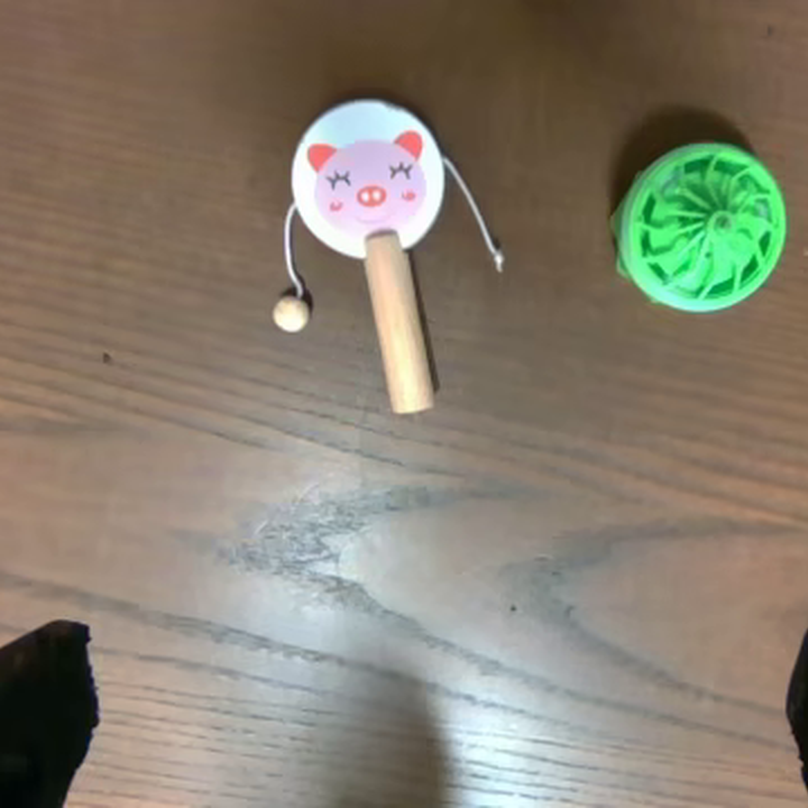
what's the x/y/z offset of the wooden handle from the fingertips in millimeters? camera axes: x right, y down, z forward [-13, -78, 143]
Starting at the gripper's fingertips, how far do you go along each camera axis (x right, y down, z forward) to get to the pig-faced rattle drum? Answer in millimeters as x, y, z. [-19, -107, 141]
